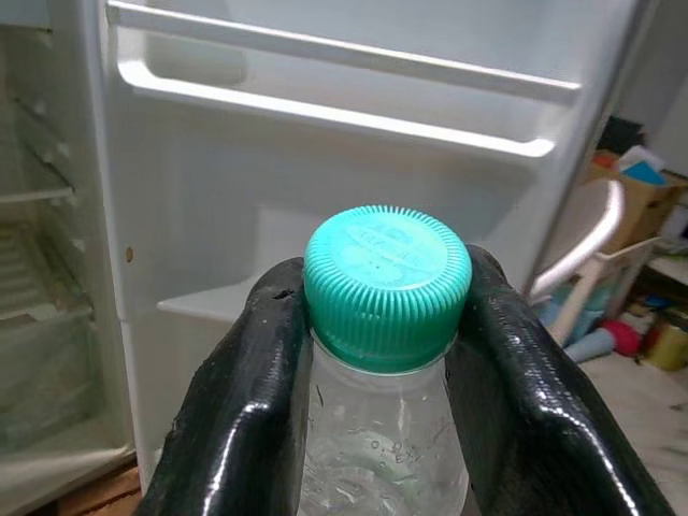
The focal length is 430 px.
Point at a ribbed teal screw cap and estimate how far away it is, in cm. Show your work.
Position in the image: (388, 269)
Endpoints: (305, 284), (465, 295)
Apparent span = √((465 − 305)² + (295 − 284)²) = 160 px
Actual span ≈ 2.8 cm
Depth = focal length × actual span / apparent span = 430 × 2.8 / 160 = 7.5 cm
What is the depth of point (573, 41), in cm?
30.6
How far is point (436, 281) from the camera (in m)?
0.073
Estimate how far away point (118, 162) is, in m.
0.343
